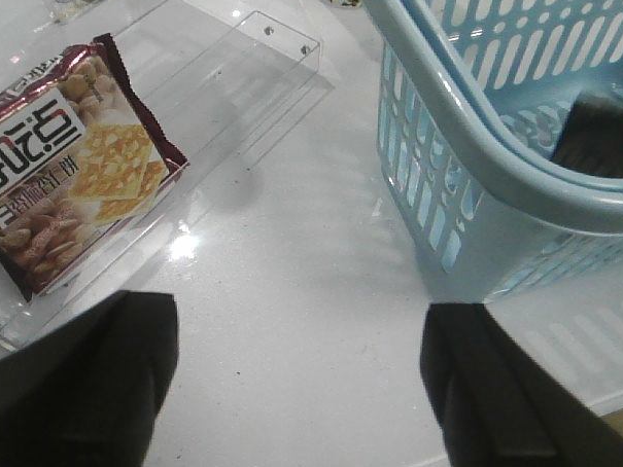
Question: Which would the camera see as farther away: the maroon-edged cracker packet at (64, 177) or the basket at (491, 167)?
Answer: The maroon-edged cracker packet

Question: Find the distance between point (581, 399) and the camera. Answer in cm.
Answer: Approx. 33.6 centimeters

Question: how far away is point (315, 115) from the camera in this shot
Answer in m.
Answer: Approx. 0.457 meters

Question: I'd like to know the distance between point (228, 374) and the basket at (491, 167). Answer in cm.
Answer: Approx. 22.3 centimeters

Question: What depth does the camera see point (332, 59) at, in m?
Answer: Approx. 0.494 meters

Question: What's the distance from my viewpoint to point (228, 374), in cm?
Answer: Approx. 34.0 centimeters

